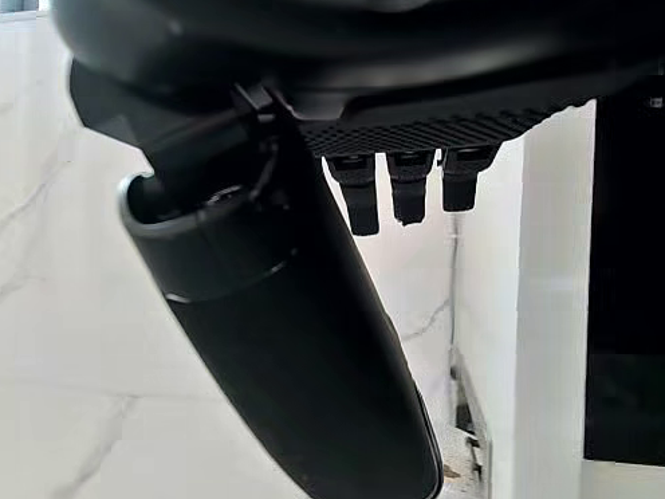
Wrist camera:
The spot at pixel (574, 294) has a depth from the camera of 23 cm.
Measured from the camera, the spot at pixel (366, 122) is 6 cm away.
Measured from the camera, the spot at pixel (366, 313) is 8 cm away.
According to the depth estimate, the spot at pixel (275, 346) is 7 cm from the camera.
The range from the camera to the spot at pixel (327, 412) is 8 cm.
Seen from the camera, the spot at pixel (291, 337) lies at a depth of 7 cm.
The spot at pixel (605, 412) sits 24 cm from the camera.
